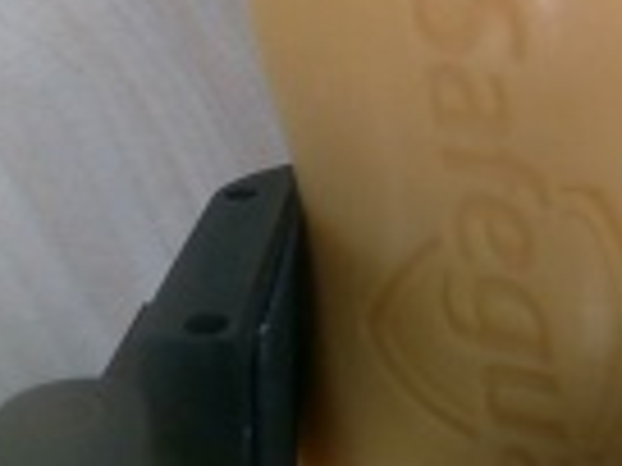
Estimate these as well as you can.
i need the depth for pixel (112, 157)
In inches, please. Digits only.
4.9
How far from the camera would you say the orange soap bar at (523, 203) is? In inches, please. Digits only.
2.7
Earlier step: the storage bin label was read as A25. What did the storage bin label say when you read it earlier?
A25
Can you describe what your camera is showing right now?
A large orange-tan object with raised or stamped lettering fills the right side of the view, very close to the camera. A black gripper part sits against its left edge, and a pale grey, streaky surface is behind them.
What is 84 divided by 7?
It's 12
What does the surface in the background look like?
Pale, greyish wood grain
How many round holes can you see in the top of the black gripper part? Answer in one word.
Two
